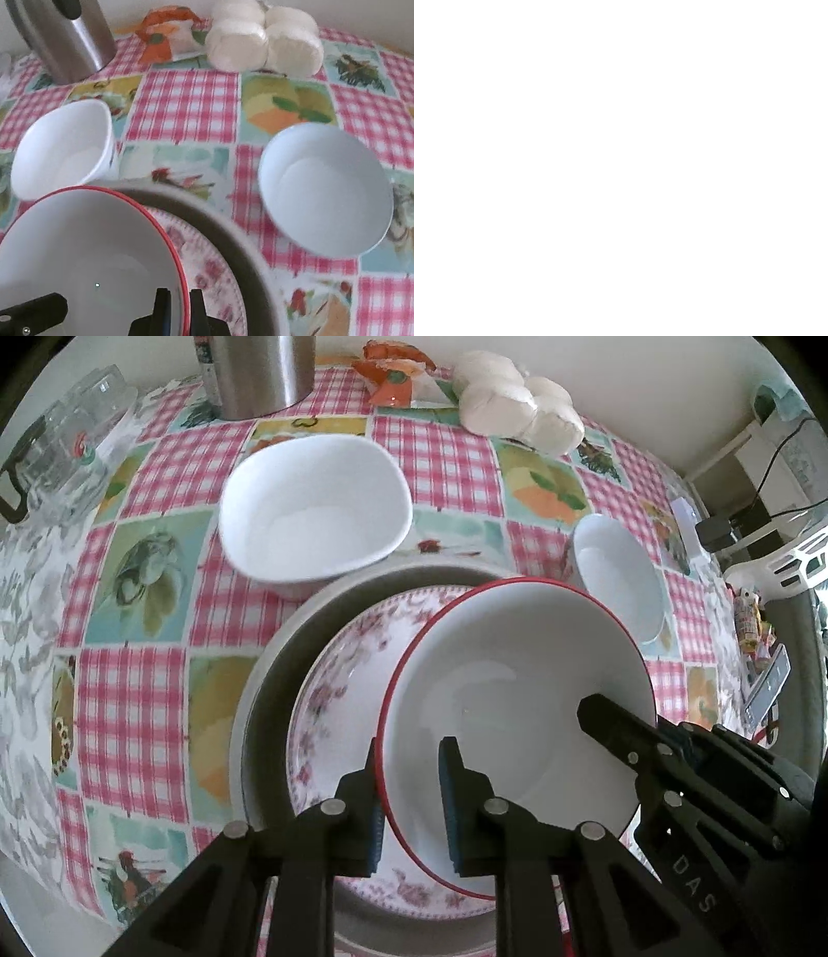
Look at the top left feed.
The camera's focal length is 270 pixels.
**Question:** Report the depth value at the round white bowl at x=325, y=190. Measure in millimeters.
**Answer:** Approximately 212 millimeters.

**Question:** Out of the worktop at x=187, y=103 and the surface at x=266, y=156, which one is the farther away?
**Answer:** The worktop at x=187, y=103 is more distant.

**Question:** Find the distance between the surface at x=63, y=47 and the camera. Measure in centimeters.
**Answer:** Roughly 32.4 centimeters from the viewpoint.

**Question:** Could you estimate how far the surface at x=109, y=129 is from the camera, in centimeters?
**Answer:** Looks like 21.7 centimeters.

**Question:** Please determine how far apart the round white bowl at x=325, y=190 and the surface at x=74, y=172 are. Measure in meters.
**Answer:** Roughly 0.256 meters in a straight line.

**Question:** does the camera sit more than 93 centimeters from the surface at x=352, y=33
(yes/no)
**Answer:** no

